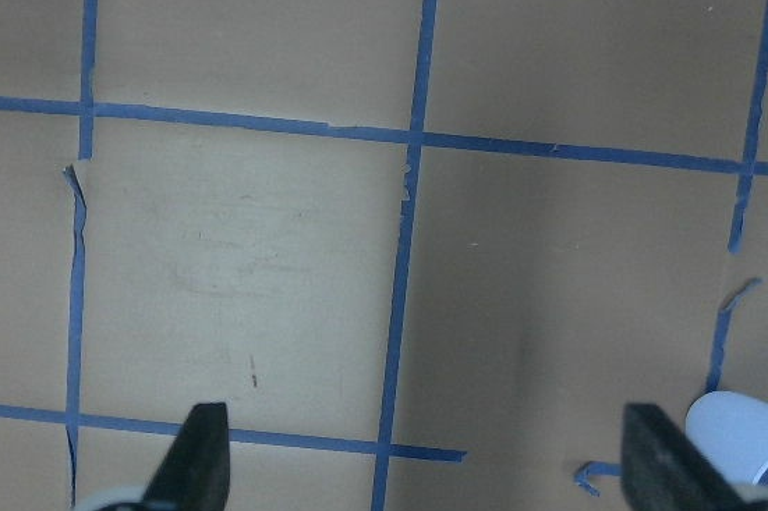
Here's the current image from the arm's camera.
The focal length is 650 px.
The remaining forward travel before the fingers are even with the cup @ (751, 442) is 9 inches.
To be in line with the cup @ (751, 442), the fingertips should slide 9 inches right.
